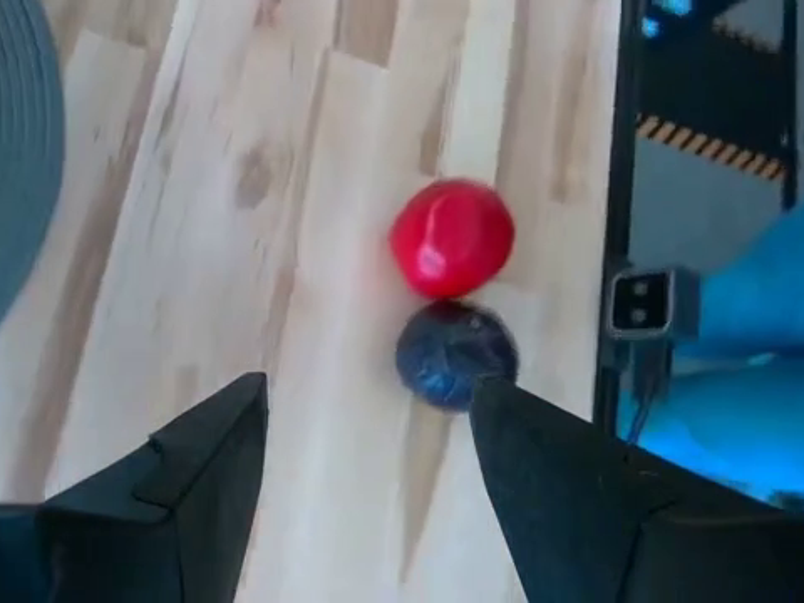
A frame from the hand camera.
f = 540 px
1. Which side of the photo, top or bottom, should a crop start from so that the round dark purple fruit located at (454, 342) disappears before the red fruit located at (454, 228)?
bottom
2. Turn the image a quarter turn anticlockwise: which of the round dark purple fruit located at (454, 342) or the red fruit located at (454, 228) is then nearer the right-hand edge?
the round dark purple fruit
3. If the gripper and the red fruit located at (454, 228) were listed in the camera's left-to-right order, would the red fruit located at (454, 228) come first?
no
